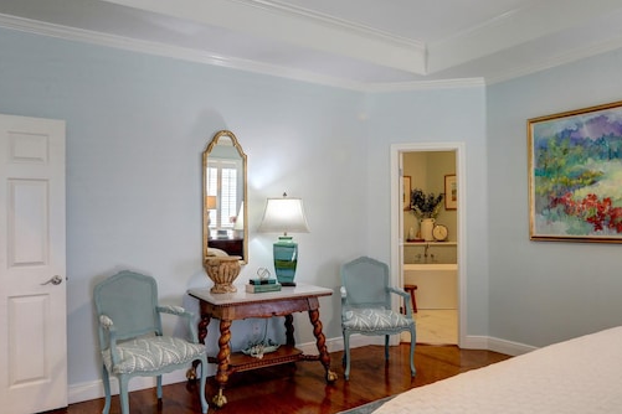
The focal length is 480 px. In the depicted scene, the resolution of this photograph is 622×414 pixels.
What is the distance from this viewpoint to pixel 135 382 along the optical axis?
3478mm

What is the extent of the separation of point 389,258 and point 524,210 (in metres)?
1.31

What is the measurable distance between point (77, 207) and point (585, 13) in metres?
3.71

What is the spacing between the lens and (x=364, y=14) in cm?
368

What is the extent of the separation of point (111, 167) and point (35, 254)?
788 millimetres

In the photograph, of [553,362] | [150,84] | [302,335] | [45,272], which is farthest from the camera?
[302,335]

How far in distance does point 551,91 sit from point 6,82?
4.14m

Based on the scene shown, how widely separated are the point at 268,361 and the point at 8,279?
180cm

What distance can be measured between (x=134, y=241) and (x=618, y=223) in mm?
3614

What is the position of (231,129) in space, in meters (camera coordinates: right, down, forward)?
(-0.66, -0.64, 3.99)

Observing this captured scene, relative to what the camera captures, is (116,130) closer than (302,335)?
Yes

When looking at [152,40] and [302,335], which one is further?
[302,335]

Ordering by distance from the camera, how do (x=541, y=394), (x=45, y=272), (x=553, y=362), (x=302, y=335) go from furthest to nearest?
(x=302, y=335) → (x=45, y=272) → (x=553, y=362) → (x=541, y=394)

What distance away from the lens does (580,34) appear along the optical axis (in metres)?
3.49

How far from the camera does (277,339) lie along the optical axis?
13.7 feet

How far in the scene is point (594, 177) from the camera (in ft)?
12.3

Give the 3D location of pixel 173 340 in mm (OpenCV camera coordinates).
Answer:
(-891, 864, 3067)

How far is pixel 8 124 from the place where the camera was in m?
2.99

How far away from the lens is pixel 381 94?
4.79 meters

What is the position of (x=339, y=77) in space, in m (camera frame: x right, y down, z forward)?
(0.27, -1.22, 4.53)

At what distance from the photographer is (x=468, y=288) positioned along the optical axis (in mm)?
4597

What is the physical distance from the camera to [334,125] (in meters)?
4.62
